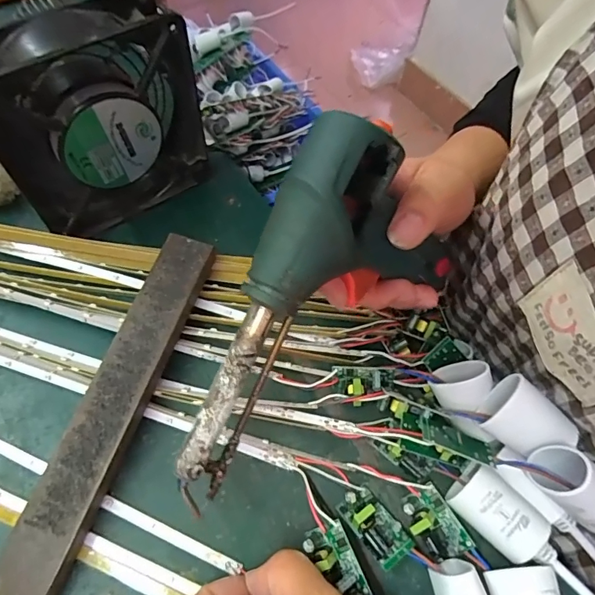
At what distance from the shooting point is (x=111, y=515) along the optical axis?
0.723 feet

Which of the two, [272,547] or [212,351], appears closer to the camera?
[272,547]

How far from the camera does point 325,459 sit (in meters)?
0.242

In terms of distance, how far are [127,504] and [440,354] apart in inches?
7.50

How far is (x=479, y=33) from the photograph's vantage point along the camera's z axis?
1.397 m

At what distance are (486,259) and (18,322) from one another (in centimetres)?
28.7

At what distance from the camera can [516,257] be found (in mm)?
229

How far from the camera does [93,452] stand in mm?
217

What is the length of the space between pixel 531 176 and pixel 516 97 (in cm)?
7.5

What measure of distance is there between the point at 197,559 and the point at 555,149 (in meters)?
0.264

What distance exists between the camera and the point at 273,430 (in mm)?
248

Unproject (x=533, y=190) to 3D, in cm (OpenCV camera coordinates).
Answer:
(11.6, -5.2, 22.1)

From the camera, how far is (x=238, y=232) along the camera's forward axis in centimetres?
32.2

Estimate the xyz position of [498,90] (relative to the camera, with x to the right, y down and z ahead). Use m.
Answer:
(0.173, -0.178, 0.391)

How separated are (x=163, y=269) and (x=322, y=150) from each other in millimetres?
131

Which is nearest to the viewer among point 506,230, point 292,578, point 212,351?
point 292,578

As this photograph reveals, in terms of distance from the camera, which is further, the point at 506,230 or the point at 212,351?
the point at 212,351

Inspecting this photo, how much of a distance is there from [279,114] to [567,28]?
2.007 feet

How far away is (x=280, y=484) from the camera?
23.6 centimetres

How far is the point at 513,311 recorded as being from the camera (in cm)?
24.0

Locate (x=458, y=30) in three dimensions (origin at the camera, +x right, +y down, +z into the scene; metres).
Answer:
(0.509, -0.845, 1.450)

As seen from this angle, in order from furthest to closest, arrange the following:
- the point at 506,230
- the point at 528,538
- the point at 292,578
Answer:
the point at 506,230
the point at 528,538
the point at 292,578
